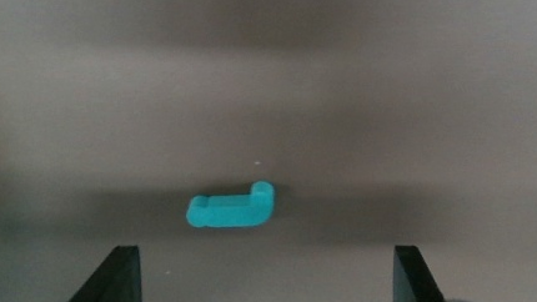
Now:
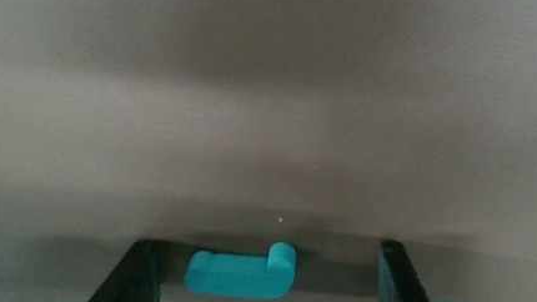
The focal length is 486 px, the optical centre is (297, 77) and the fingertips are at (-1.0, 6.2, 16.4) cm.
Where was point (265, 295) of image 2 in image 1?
[251, 222]
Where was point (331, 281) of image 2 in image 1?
[304, 207]
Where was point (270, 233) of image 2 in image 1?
[251, 173]
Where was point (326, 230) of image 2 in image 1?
[298, 169]
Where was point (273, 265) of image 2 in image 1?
[255, 199]
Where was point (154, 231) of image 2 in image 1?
[160, 179]
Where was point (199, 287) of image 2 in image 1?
[199, 222]
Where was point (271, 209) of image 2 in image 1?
[251, 153]
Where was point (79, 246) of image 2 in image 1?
[102, 196]
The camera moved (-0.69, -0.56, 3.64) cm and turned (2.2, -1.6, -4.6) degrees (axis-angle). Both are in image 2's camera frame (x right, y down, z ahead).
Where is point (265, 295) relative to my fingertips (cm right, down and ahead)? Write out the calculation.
Match in image 1: (251, 222)
Lens distortion: small
With the camera's turn undone = (251, 222) rotated by (-2.2, 1.6, 4.6) degrees = (252, 238)
Disparity in y = 238 − 295 = -57 px
Pixels from centre = 238 − 77 = 161 px
Depth = (focal length × move down − pixels from centre × move ahead) / disparity = (486 × (-0.56) − 161 × 3.64) / (-57) = (-272.16 − 586.04) / (-57) = -858.2 / (-57) = 15.1 cm
Right of the camera = (x − centre x) × depth / focal length = (265 − 297) × 15.1 / 486 = -1.0 cm
Down from the camera = (y − centre y) × depth / focal length = (295 − 77) × 15.1 / 486 = 6.8 cm
From the fingertips = (right, down, depth) − fingertips = (-1.0, 6.8, 15.1) − (-1.0, 6.2, 16.4) = (0.0, 0.6, -1.3) cm
Between the fingers? yes
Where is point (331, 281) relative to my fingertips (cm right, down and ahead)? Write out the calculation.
Match in image 1: (304, 207)
Lens distortion: small
With the camera's turn undone = (304, 207) rotated by (-2.2, 1.6, 4.6) degrees = (306, 228)
Disparity in y = 228 − 281 = -53 px
Pixels from centre = 228 − 77 = 151 px
Depth = (focal length × move down − pixels from centre × move ahead) / disparity = (486 × (-0.56) − 151 × 3.64) / (-53) = (-272.16 − 549.64) / (-53) = -821.8 / (-53) = 15.5 cm
Right of the camera = (x − centre x) × depth / focal length = (331 − 297) × 15.5 / 486 = 1.1 cm
Down from the camera = (y − centre y) × depth / focal length = (281 − 77) × 15.5 / 486 = 6.5 cm
From the fingertips = (right, down, depth) − fingertips = (1.1, 6.5, 15.5) − (-1.0, 6.2, 16.4) = (2.1, 0.3, -0.9) cm
Between the fingers? maybe
